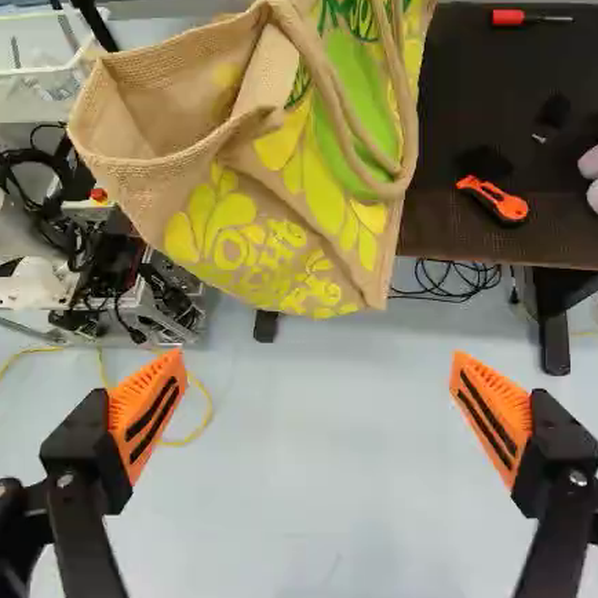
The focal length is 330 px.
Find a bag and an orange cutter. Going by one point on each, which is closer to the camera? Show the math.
Bag: pixel (266, 167), depth: about 26.3 cm
Orange cutter: pixel (493, 199), depth: about 46.1 cm
Depths: 26.3 < 46.1
Answer: bag
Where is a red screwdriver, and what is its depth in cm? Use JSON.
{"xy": [529, 17], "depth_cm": 65.1}
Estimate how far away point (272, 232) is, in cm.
28.9
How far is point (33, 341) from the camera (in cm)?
120.7
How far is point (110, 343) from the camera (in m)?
1.157
